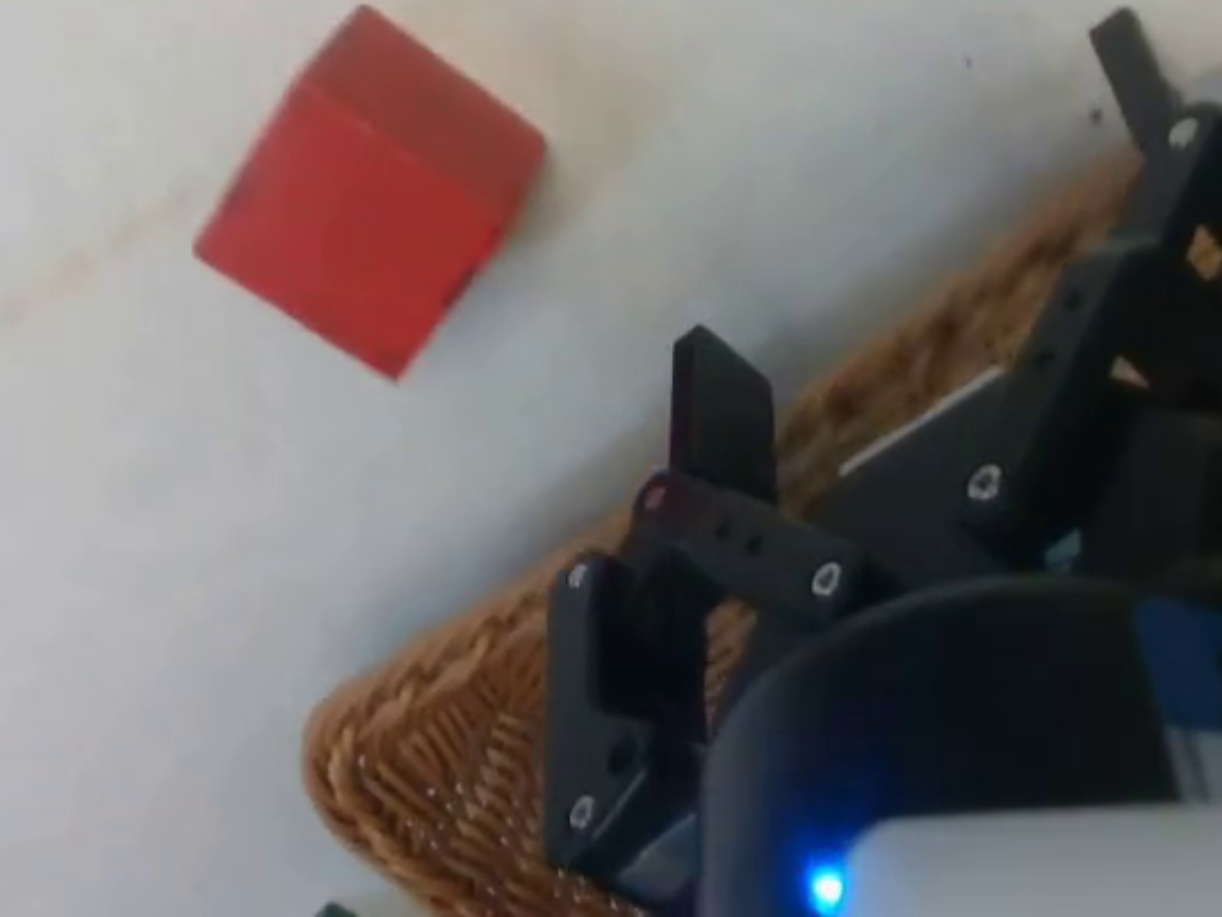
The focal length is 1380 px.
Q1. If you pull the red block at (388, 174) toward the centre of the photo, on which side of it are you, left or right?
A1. right

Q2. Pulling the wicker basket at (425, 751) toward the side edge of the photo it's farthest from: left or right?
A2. right

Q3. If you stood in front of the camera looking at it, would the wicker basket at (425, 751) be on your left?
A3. no

